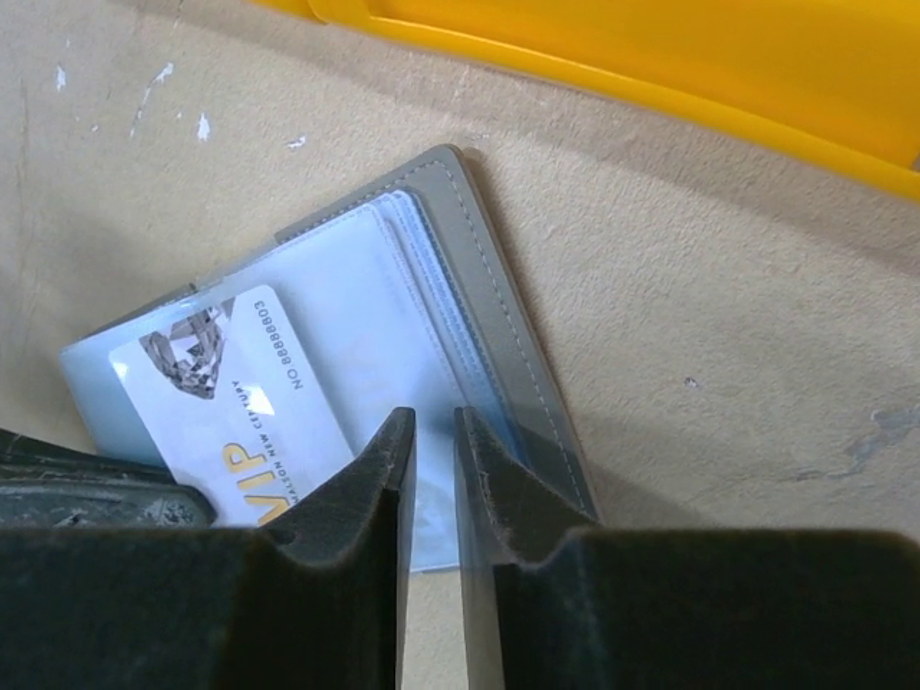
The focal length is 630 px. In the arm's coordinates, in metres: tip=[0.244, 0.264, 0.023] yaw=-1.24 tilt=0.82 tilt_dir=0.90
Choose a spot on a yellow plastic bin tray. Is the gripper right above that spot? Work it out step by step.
Yellow plastic bin tray: at (884, 86)
Going straight down, the gripper lands at: (444, 413)
Gap right in the picture ~ 0.079 m
Gap up in the picture ~ 0.063 m
Picture right, in the arm's axes = (cos(yaw), sin(yaw)) = (cos(-1.24), sin(-1.24)) = (0.325, -0.946)
Picture up, in the arm's axes = (-sin(yaw), cos(yaw)) = (0.946, 0.325)
Move = gap right * picture right + gap up * picture up = 0.079 * (0.325, -0.946) + 0.063 * (0.946, 0.325) = (0.085, -0.054) m
Goal = tip + move = (0.244, 0.264) + (0.085, -0.054) = (0.329, 0.210) m
Distance to move = sqrt(0.085**2 + (-0.054)**2) = 0.101 m
Lined up (within 0.02 m)? 0.101 >= 0.02, so no
